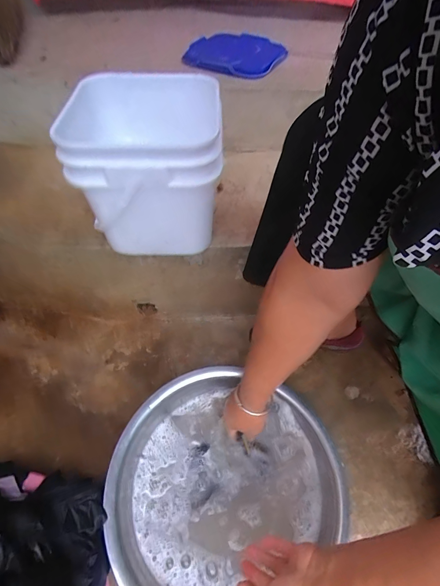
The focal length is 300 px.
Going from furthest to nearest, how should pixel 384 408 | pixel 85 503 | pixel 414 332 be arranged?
pixel 384 408 > pixel 85 503 > pixel 414 332

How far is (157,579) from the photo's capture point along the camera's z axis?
1.357 ft

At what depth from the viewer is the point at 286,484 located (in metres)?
0.482

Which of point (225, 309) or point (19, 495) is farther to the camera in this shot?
point (225, 309)

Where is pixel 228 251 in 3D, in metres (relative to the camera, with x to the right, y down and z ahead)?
(0.014, -0.074, 0.526)

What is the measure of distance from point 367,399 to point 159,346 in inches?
17.87

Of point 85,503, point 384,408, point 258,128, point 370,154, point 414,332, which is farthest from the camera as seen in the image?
point 258,128

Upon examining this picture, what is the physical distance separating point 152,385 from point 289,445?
0.307 m

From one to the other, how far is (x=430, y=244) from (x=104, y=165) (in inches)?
13.35

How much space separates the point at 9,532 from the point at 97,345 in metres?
0.403

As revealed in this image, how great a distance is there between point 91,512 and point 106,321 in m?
0.406

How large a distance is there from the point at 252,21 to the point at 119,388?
1.244m

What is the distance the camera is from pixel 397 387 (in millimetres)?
598

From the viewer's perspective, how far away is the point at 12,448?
554mm

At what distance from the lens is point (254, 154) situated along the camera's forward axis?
2.212 feet

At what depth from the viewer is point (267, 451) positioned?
508 mm

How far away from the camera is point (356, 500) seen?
0.512 meters

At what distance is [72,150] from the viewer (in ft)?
1.116

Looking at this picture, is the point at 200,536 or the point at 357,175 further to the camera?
the point at 200,536

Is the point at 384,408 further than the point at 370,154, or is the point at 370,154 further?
the point at 384,408

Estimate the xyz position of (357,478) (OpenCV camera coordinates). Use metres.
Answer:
(0.245, 0.331, 0.526)

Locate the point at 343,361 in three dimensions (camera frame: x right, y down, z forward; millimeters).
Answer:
(263, 146, 629)

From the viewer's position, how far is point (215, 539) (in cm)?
44.1
